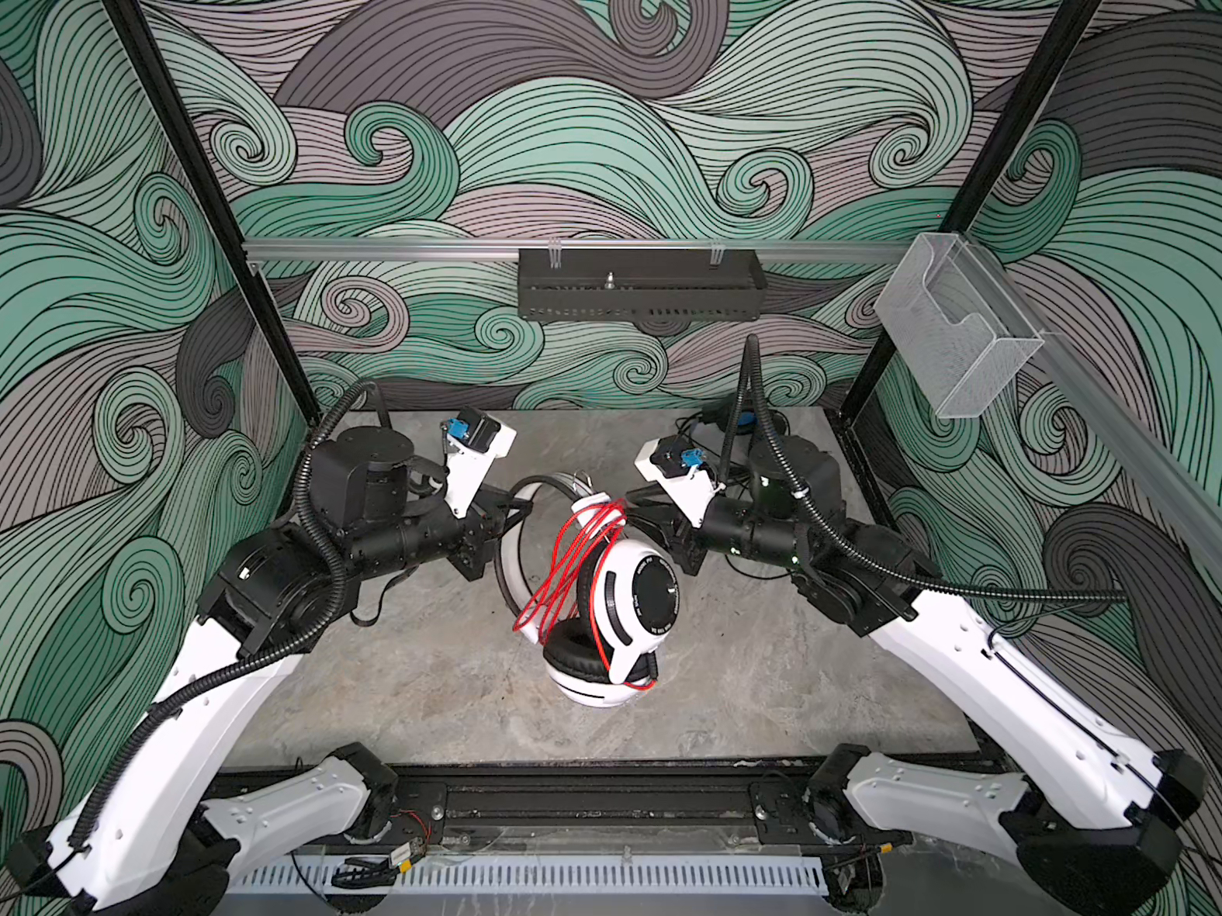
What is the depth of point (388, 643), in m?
0.908
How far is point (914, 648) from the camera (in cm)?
44.4
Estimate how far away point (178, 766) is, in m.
0.364
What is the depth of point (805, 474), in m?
0.461
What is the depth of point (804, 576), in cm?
48.5
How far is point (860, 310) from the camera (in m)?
1.106
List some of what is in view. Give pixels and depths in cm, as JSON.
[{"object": "black perforated metal tray", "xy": [697, 285], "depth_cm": 99.1}, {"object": "black base rail", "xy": [442, 806], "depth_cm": 75.0}]
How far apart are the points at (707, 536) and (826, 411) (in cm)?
86.7
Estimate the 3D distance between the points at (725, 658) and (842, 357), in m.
0.694
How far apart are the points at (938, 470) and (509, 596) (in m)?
0.866
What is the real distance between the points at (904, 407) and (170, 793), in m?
1.234
